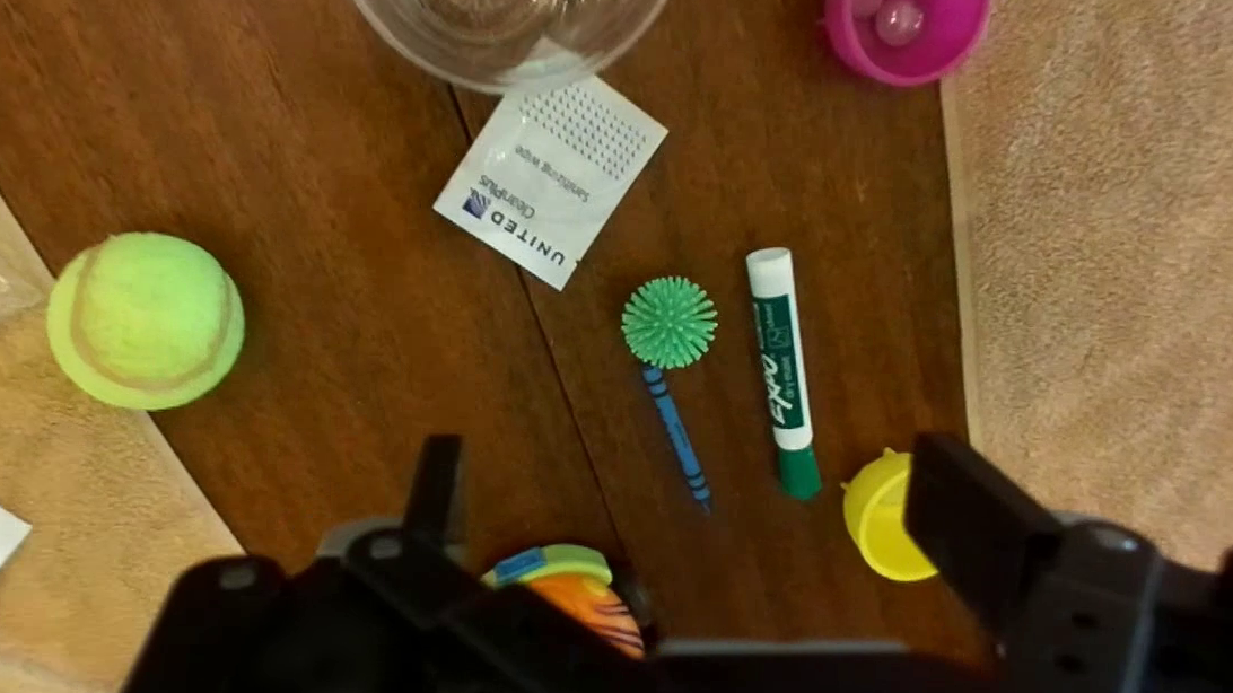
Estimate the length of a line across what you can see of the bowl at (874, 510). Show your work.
Actual size ≈ 6.0 cm
Edges: (871, 461), (899, 582)
Apparent size = √((899 − 871)² + (582 − 461)²) = 124 px
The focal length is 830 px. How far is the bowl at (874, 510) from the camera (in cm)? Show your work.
Distance from the camera = focal length × actual size ÷ apparent size = 830 × 6.0 ÷ 124 = 40.2 cm
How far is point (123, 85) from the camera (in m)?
0.307
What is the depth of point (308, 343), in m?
0.347
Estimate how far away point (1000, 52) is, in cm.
34.8
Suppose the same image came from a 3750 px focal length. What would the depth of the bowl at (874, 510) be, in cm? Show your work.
Distance from the camera = focal length × actual size ÷ apparent size = 3750 × 6.0 ÷ 124 = 181.5 cm
